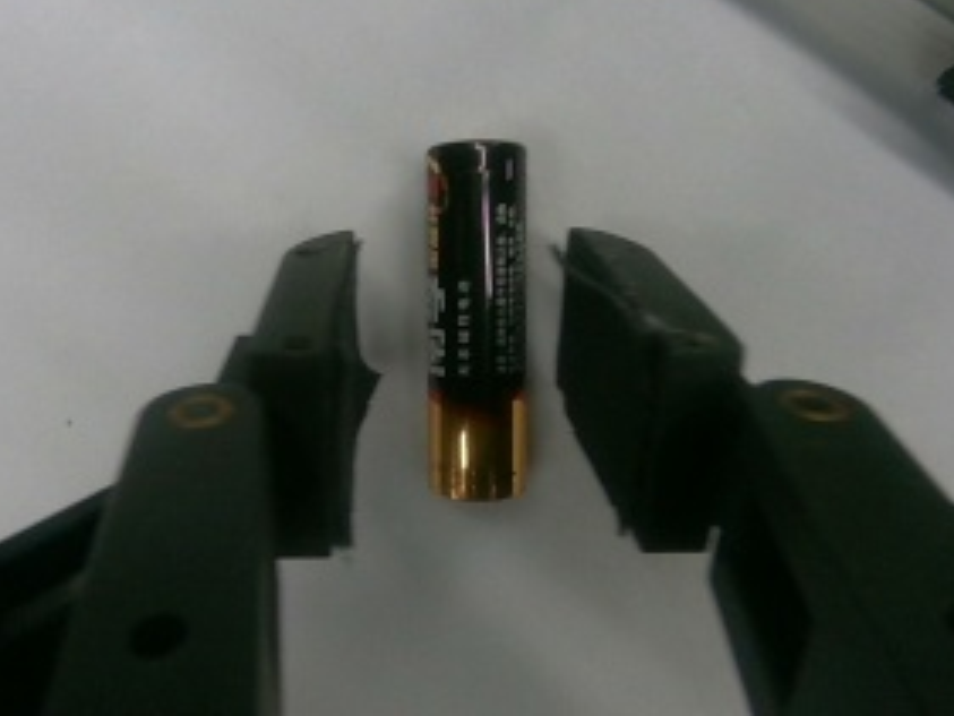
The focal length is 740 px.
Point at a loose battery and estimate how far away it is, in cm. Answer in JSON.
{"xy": [473, 317], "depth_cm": 10.0}
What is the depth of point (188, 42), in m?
0.113
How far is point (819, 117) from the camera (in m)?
0.107
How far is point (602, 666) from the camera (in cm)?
11.5
